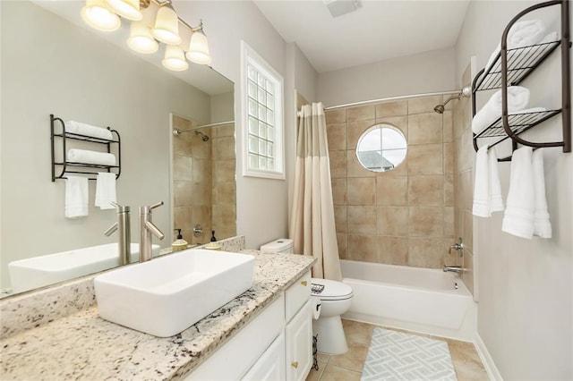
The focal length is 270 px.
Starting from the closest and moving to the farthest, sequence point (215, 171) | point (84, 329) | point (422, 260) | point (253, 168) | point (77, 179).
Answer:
point (84, 329), point (77, 179), point (215, 171), point (253, 168), point (422, 260)

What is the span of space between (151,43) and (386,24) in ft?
6.66

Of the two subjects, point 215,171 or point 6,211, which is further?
point 215,171

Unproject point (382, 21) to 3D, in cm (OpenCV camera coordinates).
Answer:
(84, -147, 231)

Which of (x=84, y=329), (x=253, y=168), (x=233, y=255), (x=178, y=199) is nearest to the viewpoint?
(x=84, y=329)

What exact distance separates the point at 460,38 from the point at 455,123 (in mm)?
774

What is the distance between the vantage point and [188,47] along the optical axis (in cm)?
150

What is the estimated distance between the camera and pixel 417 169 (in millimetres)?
2828

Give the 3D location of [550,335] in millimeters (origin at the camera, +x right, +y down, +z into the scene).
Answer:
(1013, 559, 1021)

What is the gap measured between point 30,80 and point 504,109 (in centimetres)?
161

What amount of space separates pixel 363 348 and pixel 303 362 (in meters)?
0.78

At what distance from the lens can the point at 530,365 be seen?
3.85 feet

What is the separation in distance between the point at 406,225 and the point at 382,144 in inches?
37.1

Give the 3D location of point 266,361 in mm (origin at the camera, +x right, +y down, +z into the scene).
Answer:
(-78, 662, 1026)

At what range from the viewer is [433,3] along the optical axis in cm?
209

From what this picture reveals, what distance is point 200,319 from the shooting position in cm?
81

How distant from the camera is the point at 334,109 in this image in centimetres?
294

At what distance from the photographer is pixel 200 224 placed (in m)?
1.56

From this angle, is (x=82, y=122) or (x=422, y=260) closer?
(x=82, y=122)

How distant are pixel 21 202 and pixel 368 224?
2841 millimetres

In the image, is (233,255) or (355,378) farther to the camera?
(355,378)

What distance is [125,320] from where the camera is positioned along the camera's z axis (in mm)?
777

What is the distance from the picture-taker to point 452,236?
2703 millimetres
